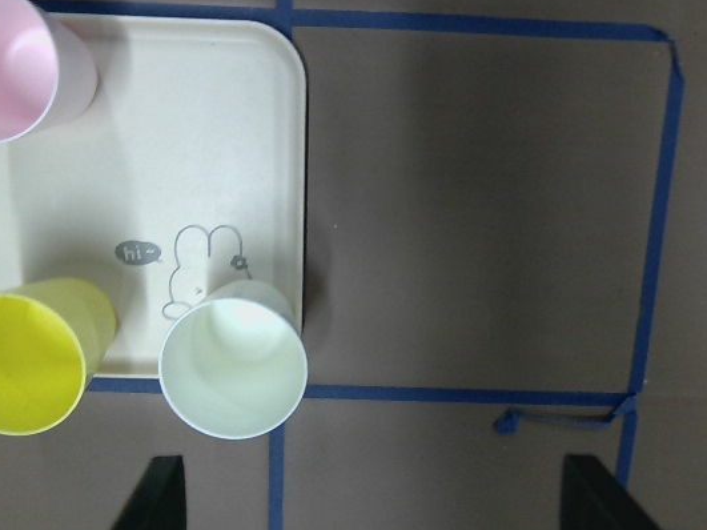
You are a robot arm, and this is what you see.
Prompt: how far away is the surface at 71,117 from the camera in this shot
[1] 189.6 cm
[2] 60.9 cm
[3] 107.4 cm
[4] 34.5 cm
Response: [4] 34.5 cm

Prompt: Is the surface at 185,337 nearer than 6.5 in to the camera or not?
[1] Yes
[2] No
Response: [2] No

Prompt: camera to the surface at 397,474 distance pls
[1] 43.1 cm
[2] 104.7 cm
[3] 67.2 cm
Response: [1] 43.1 cm

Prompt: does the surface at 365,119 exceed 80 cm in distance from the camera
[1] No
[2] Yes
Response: [1] No

